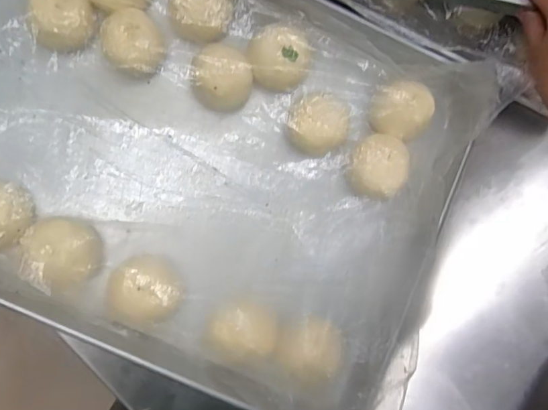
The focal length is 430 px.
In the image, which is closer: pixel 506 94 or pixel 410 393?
pixel 506 94

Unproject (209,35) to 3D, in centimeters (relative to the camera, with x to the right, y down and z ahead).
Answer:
(-6.8, -18.0, 45.7)

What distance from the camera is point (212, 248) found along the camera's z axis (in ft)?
1.48

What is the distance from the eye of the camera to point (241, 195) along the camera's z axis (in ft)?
1.54

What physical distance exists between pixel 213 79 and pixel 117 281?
22.0 cm

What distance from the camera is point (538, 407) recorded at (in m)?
0.47

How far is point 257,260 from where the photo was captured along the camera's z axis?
447 mm

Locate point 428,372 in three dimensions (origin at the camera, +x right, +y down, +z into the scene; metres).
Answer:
(0.176, 0.191, 0.497)

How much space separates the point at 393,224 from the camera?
0.46m

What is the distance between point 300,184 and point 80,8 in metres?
0.29

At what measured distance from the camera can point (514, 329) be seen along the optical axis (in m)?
0.49

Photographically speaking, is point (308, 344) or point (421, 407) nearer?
point (308, 344)

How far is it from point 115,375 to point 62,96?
29.9 cm

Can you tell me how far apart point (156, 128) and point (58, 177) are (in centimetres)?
11.2

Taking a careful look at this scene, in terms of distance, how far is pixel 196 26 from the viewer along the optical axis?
0.45m

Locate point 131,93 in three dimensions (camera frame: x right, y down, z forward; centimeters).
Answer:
(-15.4, -12.1, 46.4)

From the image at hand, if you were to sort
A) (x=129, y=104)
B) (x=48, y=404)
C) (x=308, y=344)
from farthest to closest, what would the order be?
(x=48, y=404), (x=129, y=104), (x=308, y=344)

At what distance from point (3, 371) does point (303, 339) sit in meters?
1.18

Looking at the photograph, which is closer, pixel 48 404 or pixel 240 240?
pixel 240 240

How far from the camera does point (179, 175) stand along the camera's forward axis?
1.526ft

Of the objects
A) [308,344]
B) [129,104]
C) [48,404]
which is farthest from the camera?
[48,404]

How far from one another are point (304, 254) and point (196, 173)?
0.14 m

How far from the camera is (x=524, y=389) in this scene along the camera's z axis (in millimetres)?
476
